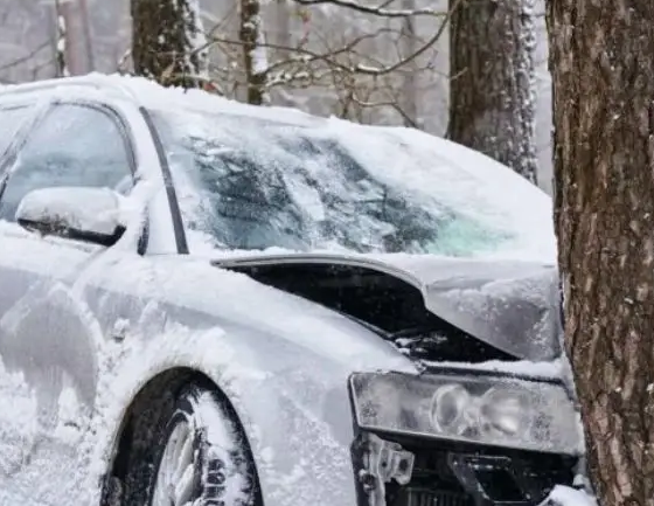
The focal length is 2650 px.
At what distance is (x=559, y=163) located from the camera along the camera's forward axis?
20.6 ft

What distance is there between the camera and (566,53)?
614 centimetres

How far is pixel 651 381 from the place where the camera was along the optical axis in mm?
5960

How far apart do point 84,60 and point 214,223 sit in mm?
62176

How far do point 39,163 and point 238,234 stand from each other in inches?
67.9

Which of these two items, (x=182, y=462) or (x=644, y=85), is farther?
(x=182, y=462)

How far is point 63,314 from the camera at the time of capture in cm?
841

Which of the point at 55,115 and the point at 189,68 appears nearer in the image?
the point at 55,115

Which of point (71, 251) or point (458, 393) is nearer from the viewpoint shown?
point (458, 393)

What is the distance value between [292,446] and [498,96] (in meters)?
7.72

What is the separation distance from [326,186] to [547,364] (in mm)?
2631

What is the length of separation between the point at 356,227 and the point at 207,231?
0.79m

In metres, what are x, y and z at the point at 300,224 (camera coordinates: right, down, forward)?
(-0.08, -0.09, 8.48)

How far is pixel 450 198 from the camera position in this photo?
9551 millimetres

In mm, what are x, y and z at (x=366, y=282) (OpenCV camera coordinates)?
(111, 83, 7511)

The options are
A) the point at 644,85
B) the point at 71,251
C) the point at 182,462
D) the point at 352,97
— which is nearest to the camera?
the point at 644,85

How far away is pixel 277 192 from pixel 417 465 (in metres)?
2.30

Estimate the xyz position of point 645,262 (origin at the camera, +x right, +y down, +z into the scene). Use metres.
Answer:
(0.72, 0.02, 5.96)

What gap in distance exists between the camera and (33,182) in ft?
31.6

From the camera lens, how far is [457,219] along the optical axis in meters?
9.30

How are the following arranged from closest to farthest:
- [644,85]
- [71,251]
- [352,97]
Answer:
[644,85] < [71,251] < [352,97]

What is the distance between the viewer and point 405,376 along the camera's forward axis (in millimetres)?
6341

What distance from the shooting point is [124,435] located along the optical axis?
7.61 metres
